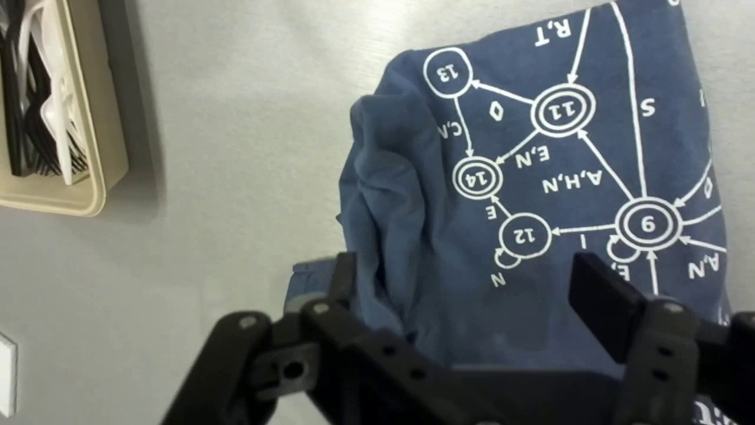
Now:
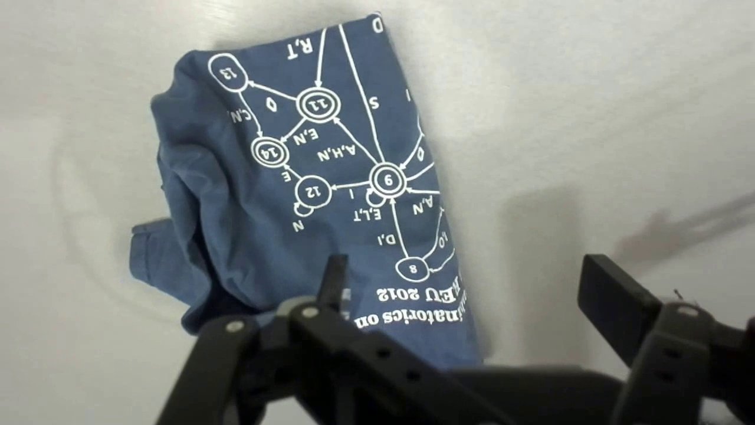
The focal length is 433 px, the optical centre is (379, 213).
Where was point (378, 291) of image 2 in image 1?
hidden
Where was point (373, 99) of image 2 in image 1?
[647, 102]
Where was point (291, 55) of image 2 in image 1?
[540, 41]
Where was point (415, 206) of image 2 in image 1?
[692, 266]
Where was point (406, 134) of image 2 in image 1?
[692, 155]
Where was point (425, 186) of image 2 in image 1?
[709, 238]
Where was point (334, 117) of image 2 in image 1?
[579, 129]
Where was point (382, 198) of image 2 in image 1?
[634, 250]
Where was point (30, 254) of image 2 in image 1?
[190, 284]
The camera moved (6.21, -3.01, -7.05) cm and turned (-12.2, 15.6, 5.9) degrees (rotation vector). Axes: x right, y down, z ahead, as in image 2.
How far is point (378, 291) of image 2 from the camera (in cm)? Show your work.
Same point in image 1: hidden, so can't triangulate
Depth ≈ 36.0 cm
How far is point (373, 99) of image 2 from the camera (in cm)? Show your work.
Same point in image 1: (647, 102)
Lens distortion: small
Corrected for the turn = (647, 102) rotated by (12.2, -15.6, -5.9) degrees = (503, -5)
Parallax in x = 503 - 373 = 130 px
Pixels from centre = 503 - 379 = 124 px
Depth = (focal length · move right - pixels from centre · move ahead) / parallax = (433 · 6.21 - 124 · (-7.05)) / 130 = (2688.93 - (-874.2)) / 130 = 3563.13 / 130 = 27.4 cm
